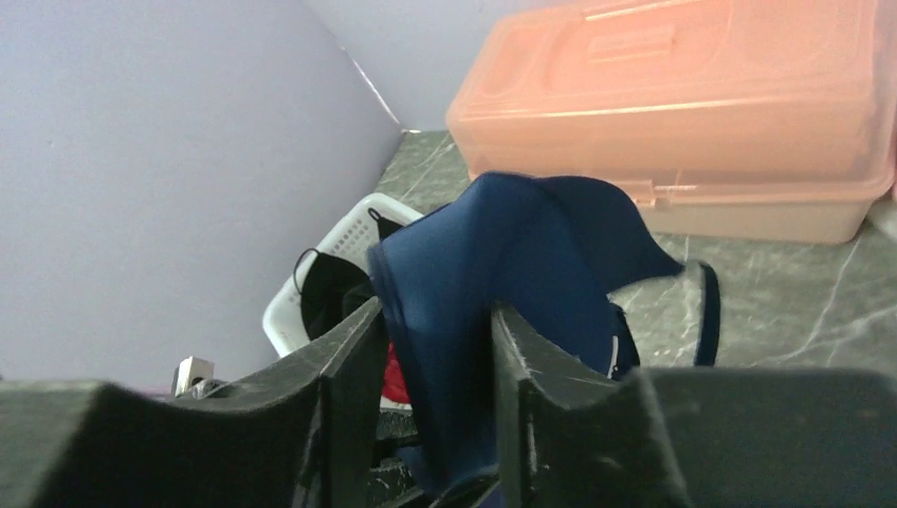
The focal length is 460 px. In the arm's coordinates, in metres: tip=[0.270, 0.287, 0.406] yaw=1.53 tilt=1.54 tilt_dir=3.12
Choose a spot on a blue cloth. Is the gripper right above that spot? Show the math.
Blue cloth: at (539, 242)
Where the gripper would land: (439, 309)
Error right in the image ≈ 0.034 m
Error up in the image ≈ 0.017 m
Image right, in the arm's axes = (cos(yaw), sin(yaw)) = (cos(1.53), sin(1.53)) = (0.041, 0.999)
Image up, in the arm's axes = (-sin(yaw), cos(yaw)) = (-0.999, 0.041)
Move = error right × image right + error up × image up = 0.034 × (0.041, 0.999) + 0.017 × (-0.999, 0.041) = (-0.016, 0.035) m
Target = tip + move = (0.270, 0.287) + (-0.016, 0.035) = (0.254, 0.322) m
Distance to move = √((-0.016)² + 0.035²) = 0.038 m
Lined up (within 0.02 m)? 0.038 ≥ 0.02, so no
